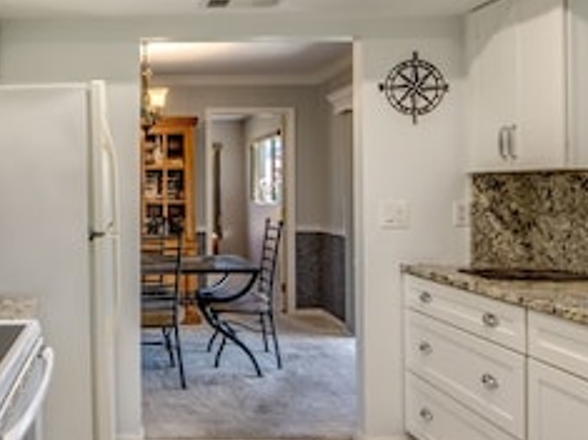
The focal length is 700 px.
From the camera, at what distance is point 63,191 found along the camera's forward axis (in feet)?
7.42

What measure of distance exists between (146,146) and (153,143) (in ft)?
0.28

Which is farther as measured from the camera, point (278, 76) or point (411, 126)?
point (278, 76)

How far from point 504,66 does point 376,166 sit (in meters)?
0.66

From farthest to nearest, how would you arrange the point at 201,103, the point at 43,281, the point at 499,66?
the point at 201,103 → the point at 499,66 → the point at 43,281

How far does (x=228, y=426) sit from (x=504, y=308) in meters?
1.62

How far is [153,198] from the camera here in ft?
21.4

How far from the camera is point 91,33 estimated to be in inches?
120

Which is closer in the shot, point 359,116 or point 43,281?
point 43,281

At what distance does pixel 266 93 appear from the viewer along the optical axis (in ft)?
21.9

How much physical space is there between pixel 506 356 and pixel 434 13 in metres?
1.58

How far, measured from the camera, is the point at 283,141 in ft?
21.7

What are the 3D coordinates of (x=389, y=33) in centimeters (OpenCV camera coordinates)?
(40, -87, 340)

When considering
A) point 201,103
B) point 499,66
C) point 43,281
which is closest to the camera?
point 43,281

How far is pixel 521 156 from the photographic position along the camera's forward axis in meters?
3.09

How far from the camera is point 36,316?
84.5 inches

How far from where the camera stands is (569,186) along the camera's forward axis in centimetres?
327

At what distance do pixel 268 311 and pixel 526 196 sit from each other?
2330 mm

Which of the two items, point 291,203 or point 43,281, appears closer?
point 43,281

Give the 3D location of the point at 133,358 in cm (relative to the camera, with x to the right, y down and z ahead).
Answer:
(-75, 64, 318)

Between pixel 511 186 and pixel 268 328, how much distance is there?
3.07 m

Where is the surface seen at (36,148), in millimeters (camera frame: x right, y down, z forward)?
(-878, -241, 2235)

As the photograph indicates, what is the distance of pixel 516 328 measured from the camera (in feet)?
8.47
